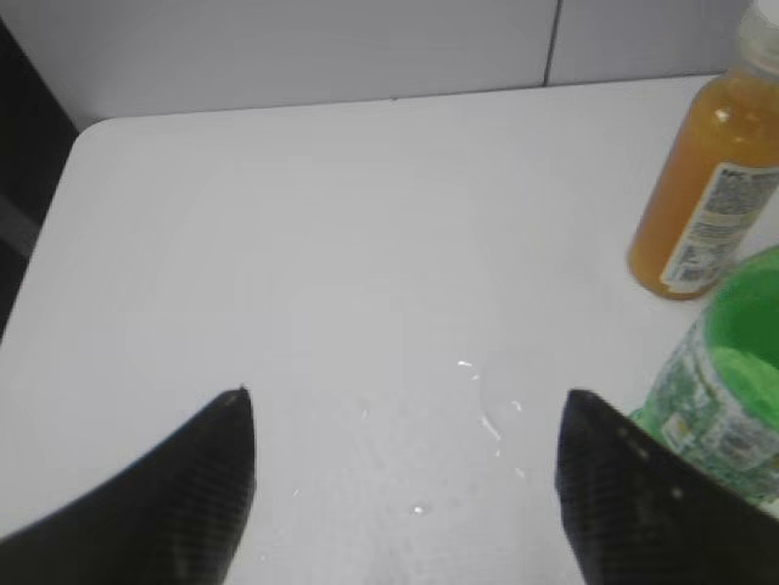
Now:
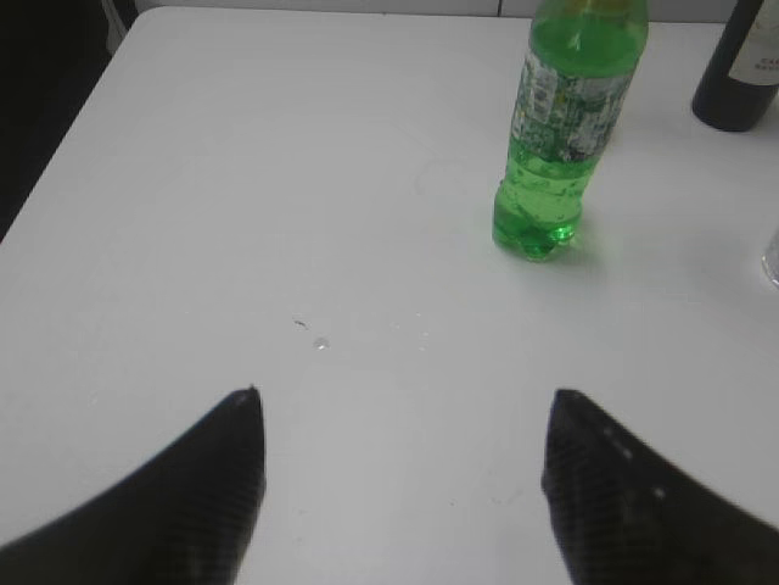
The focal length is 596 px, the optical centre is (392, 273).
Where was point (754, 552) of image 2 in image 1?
on the gripper
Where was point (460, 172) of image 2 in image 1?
[537, 374]
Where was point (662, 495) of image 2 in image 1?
on the gripper
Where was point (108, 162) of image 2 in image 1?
[58, 406]
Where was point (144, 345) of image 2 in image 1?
out of view
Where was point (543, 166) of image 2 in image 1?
hidden
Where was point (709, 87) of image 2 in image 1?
out of view
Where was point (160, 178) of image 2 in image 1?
[128, 428]
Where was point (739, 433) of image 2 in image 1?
out of view
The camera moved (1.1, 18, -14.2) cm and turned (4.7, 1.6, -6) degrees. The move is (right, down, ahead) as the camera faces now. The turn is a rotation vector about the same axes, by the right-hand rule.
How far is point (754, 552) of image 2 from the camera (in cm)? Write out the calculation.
In image 1: it moves with the camera, so can't triangulate
Depth by eye ≈ 6.6 cm
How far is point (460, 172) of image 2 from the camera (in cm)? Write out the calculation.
In image 1: (537, 374)
Lens distortion: small
With the camera's turn undone = (537, 374) rotated by (-4.7, -1.6, 6) degrees = (508, 438)
Shift in y = 438 − 172 = 266 px
Pixels from centre = 438 − 273 = 165 px
Depth = (focal length × move down − pixels from centre × move ahead) / shift = (596 × 18 − 165 × (-14.2)) / 266 = (10728 − (-2343)) / 266 = 13071 / 266 = 49.1 cm
